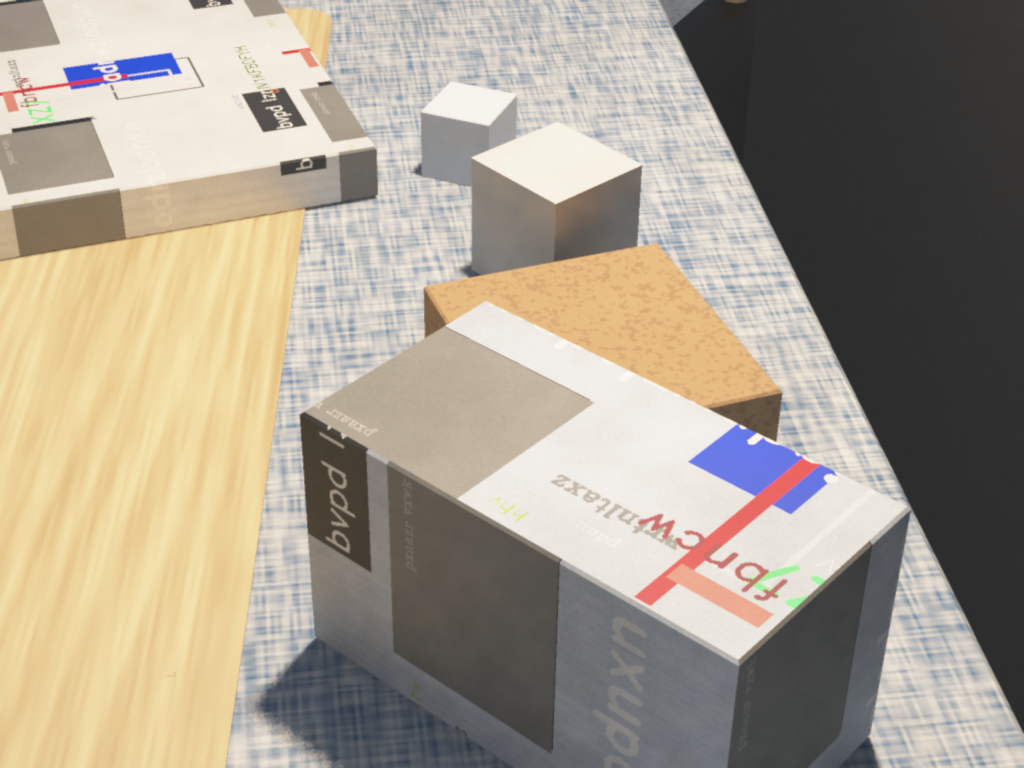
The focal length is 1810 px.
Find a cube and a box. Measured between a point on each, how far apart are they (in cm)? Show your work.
Cube: at (464, 129), depth ≈ 65.9 cm
Box: at (593, 560), depth ≈ 38.9 cm
Offset across the image ≈ 13.5 cm
Depth offset = 65.9 − 38.9 = 27.0 cm
Straight-line distance = √(offset across the image² + depth offset²) = √(13.5² + 27.0²) = 30.2 cm
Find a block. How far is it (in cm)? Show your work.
Position in the image: (551, 201)
Opposite edges: (471, 207), (641, 176)
Apparent size = √((641 − 471)² + (207 − 176)²) = 173 px
Actual size ≈ 5.8 cm
Distance from the camera = focal length × actual size / apparent size = 1810 × 5.8 / 173 = 60.7 cm
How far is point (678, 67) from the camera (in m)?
0.757
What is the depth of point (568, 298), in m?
0.558
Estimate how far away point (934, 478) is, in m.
0.922
